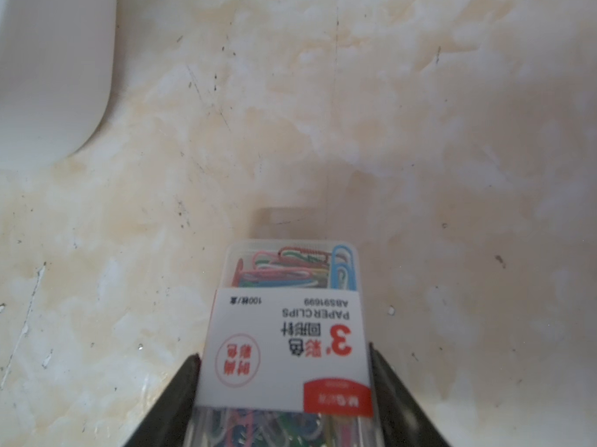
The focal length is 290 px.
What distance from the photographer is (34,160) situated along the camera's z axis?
0.386 ft

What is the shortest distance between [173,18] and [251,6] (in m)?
0.040

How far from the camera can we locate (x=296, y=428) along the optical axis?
7.8cm

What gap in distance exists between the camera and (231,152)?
13.5 centimetres

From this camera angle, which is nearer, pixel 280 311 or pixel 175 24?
pixel 280 311

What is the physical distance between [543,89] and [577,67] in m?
0.017

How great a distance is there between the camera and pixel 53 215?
13.8 cm

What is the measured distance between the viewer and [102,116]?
0.139 meters

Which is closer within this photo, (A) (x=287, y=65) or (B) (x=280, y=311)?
(B) (x=280, y=311)

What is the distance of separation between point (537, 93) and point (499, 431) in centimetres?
13.1

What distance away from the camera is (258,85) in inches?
5.34

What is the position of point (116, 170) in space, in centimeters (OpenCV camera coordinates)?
(-9.0, -2.5, 13.7)

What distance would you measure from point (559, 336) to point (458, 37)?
125 mm

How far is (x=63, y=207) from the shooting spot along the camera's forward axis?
0.452 feet

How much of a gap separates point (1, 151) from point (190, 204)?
0.230 ft

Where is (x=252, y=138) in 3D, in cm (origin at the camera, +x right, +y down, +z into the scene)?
(-2.2, -3.8, 13.5)

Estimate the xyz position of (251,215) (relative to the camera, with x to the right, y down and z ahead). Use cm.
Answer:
(-2.2, -0.4, 13.4)

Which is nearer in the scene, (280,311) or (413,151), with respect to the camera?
(280,311)

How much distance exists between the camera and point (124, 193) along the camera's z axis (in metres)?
0.137

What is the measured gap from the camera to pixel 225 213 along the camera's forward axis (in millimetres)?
134

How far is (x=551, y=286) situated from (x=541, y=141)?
56 mm
